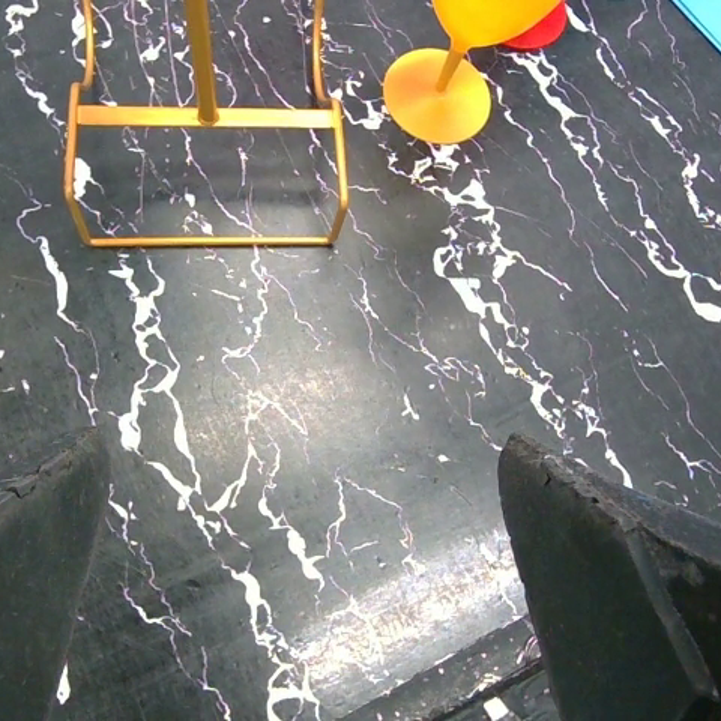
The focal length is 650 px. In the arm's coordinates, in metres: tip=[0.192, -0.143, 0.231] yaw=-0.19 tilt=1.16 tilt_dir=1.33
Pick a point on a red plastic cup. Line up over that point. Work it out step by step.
Red plastic cup: pixel (543, 33)
Where the gripper would land: (260, 506)
Gap right in the picture ≈ 0.195 m
Gap up in the picture ≈ 0.332 m
Picture right, in the arm's axes = (cos(yaw), sin(yaw)) = (cos(-0.19), sin(-0.19)) = (0.982, -0.189)
Picture up, in the arm's axes = (-sin(yaw), cos(yaw)) = (0.189, 0.982)
Move = gap right · picture right + gap up · picture up = 0.195 · (0.982, -0.189) + 0.332 · (0.189, 0.982) = (0.254, 0.289) m
Goal = tip + move = (0.192, -0.143) + (0.254, 0.289) = (0.446, 0.146) m
Distance to move = √(0.254² + 0.289²) = 0.385 m
Lined up already (within 0.02 m)? 0.385 ≥ 0.02, so no
